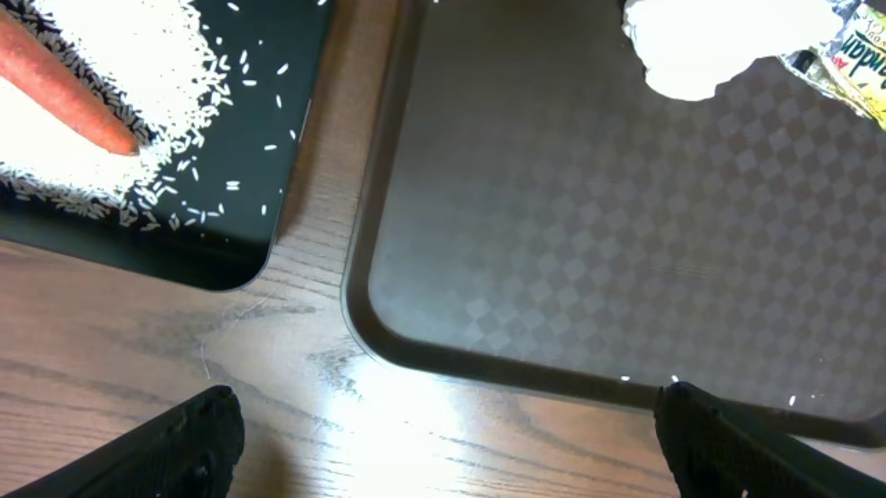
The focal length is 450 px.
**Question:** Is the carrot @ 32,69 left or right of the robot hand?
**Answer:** left

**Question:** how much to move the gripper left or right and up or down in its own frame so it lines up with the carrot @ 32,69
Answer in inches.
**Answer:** 7.6 to the left, then 2.2 up

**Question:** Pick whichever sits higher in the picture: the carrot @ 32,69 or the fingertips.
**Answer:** the carrot @ 32,69

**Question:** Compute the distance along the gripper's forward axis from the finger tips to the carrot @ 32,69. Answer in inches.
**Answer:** 6.1

